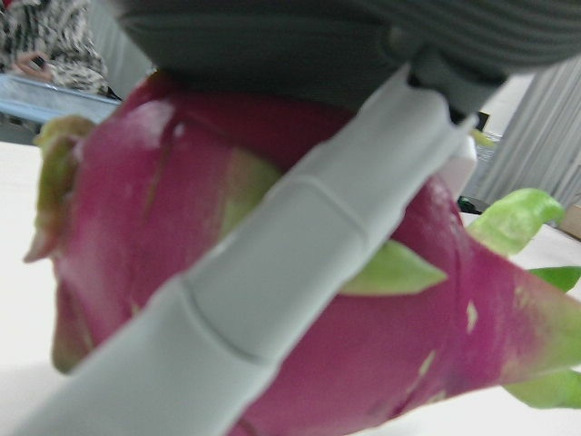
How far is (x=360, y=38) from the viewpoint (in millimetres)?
77

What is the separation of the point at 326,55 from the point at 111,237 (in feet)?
0.209

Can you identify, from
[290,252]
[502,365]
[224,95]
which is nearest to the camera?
[290,252]

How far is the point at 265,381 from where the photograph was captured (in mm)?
68

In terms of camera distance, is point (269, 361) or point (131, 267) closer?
point (269, 361)

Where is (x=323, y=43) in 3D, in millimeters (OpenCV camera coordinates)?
(6, -33, 79)

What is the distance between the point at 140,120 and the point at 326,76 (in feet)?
0.150

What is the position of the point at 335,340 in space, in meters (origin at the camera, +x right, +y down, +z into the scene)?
(0.010, 0.028, 0.095)

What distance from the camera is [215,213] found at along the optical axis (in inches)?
3.39

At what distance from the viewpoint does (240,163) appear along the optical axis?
85mm

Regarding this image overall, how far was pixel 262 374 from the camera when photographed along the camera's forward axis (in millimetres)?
66

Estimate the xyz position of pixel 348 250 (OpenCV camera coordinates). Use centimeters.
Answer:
(0.9, 0.5, 6.6)

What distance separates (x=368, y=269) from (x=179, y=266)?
0.135 ft

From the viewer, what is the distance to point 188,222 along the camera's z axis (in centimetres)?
9.0

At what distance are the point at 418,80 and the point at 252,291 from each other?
1.73 inches

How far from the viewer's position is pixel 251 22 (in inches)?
3.03

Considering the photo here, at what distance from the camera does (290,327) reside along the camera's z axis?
66 mm

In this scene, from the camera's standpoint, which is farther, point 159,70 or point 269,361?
point 159,70

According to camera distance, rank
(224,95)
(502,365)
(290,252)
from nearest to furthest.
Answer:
(290,252) < (224,95) < (502,365)

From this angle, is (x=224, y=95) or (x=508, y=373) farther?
(x=508, y=373)

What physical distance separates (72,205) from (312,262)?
73 millimetres

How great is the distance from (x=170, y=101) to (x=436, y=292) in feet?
0.251

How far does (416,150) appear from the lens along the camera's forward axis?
0.068m
